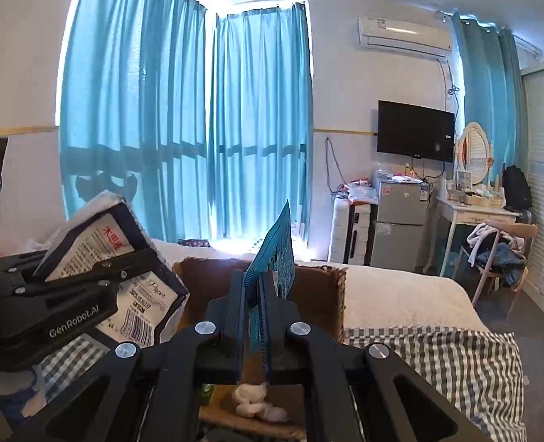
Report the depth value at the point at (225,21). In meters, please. Approx. 1.9 meters
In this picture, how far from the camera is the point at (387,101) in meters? Approx. 1.7 meters
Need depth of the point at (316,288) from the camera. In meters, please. Approx. 0.4 meters
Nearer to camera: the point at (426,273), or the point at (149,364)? The point at (149,364)
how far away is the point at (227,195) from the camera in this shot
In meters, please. Approx. 2.4 meters
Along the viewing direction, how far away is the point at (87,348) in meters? Approx. 0.3 meters
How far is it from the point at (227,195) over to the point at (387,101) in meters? Approx. 1.6 meters
